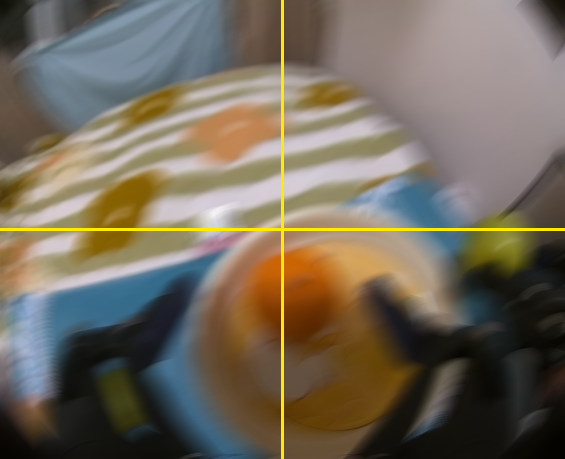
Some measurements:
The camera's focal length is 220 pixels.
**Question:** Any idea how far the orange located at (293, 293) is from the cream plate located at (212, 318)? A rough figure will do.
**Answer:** 6 centimetres.

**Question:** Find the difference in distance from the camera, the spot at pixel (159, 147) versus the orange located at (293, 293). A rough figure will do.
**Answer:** 44 centimetres.

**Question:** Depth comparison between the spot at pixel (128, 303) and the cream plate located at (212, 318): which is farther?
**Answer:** The spot at pixel (128, 303).

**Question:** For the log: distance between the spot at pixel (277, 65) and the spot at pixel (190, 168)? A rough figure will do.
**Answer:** 88 centimetres.

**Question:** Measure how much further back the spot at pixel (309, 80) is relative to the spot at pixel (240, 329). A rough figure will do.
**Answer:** 67 centimetres.

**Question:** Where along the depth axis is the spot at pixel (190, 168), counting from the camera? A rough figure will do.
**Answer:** 51 centimetres.

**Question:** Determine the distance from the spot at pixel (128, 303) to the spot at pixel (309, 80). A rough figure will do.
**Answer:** 98 centimetres.

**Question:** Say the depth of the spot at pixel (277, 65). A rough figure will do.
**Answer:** 99 centimetres.

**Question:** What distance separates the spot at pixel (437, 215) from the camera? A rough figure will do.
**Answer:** 20 centimetres.

